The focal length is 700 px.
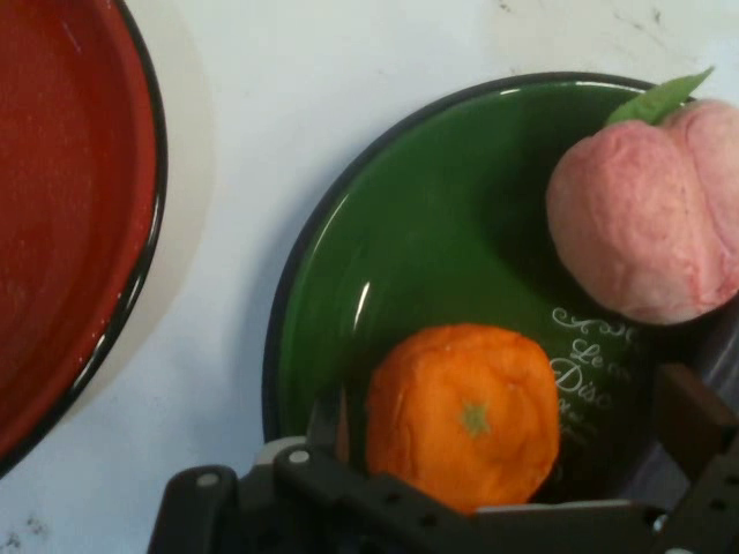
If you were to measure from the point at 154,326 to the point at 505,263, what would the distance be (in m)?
0.128

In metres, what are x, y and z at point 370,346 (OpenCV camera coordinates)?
(0.000, 0.025, 0.243)

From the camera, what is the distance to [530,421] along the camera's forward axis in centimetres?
19.9

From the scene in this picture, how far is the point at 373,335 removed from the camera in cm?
24.4

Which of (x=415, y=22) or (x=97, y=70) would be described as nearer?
(x=97, y=70)

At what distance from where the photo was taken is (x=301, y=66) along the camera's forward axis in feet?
0.899

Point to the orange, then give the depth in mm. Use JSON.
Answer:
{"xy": [461, 411], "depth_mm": 196}

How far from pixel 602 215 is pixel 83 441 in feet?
0.586

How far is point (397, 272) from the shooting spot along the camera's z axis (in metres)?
0.251

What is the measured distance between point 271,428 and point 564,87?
158 mm

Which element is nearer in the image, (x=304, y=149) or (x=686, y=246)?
(x=686, y=246)

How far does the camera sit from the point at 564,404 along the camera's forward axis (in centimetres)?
25.1

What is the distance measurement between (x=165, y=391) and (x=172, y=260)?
46 mm

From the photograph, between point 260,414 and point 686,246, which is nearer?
point 686,246

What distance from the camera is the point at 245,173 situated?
259 millimetres

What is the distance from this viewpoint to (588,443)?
0.811ft

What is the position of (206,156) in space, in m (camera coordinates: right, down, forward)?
(-0.061, -0.044, 0.258)

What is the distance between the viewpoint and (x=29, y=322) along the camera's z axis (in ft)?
0.744
